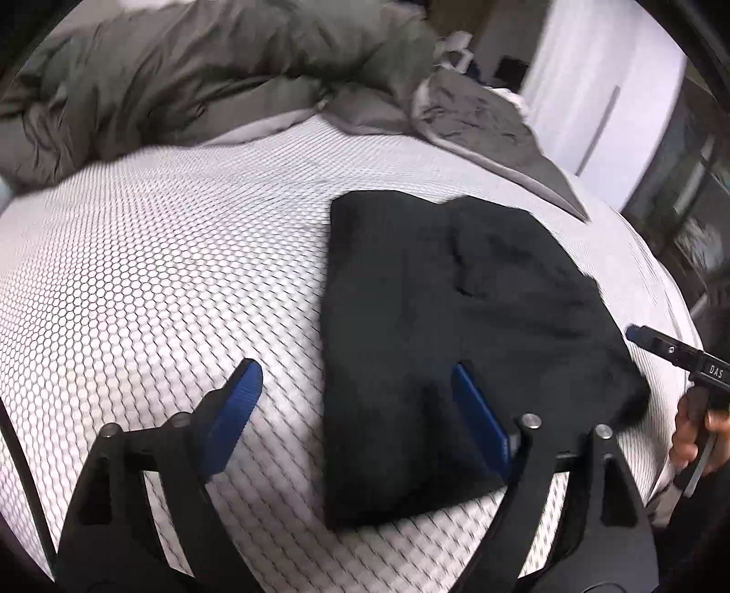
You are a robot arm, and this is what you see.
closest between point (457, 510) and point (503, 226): point (457, 510)
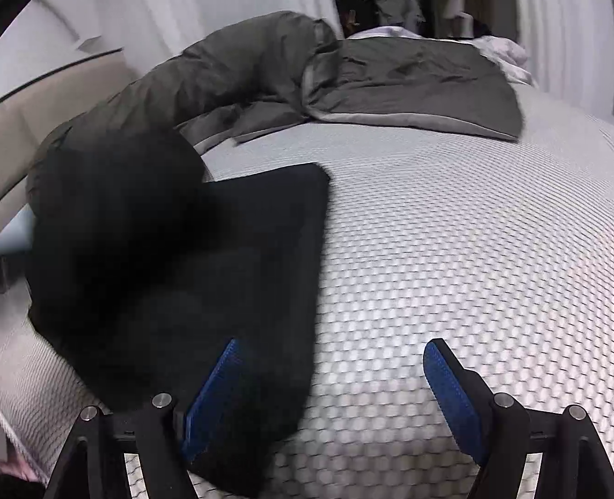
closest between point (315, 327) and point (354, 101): point (315, 327)
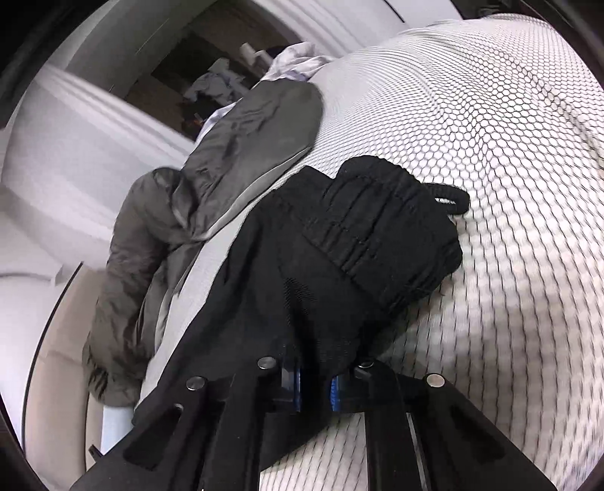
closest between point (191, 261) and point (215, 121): point (191, 261)
